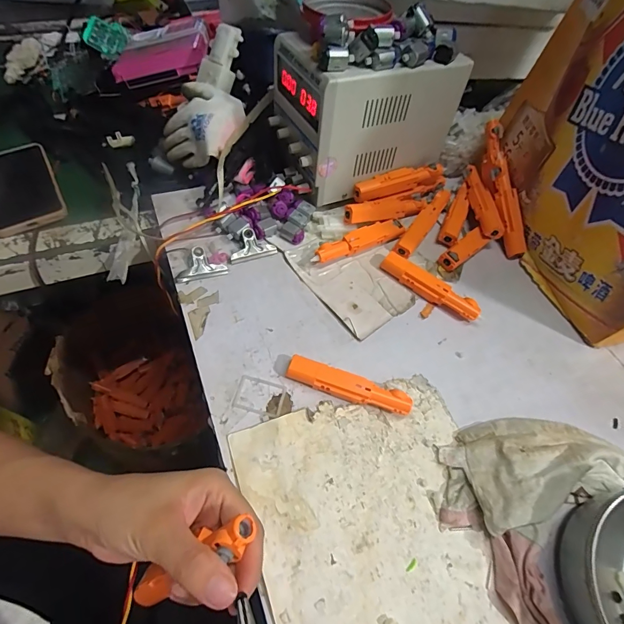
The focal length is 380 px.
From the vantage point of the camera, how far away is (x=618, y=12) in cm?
33.2

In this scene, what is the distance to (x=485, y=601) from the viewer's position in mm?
299

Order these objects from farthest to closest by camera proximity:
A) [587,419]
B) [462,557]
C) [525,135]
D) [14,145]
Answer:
1. [14,145]
2. [525,135]
3. [587,419]
4. [462,557]

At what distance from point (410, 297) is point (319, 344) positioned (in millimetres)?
123

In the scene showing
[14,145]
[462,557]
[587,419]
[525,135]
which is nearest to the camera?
[462,557]

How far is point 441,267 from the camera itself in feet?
1.499

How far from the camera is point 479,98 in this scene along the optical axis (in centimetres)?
62.3

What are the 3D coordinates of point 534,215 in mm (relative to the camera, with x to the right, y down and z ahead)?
(265, -114, 450)

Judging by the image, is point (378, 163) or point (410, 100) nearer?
point (410, 100)

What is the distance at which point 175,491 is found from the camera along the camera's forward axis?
224 millimetres

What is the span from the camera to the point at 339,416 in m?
0.359

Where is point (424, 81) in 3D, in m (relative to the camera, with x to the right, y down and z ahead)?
(0.119, -0.242, 0.399)

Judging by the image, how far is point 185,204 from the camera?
46.5 cm

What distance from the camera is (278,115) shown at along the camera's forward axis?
1.552 ft

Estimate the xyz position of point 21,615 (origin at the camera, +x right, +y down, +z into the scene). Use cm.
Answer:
(-22.5, 23.5, 29.3)

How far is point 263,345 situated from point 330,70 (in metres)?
0.273

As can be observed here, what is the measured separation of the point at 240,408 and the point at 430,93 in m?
0.387

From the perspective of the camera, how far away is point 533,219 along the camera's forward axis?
45.3cm

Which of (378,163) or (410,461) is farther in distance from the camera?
(378,163)

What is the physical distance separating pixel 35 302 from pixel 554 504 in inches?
37.53

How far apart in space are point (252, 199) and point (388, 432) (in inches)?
11.75

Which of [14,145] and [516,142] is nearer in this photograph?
[516,142]

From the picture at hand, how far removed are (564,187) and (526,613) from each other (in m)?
0.396
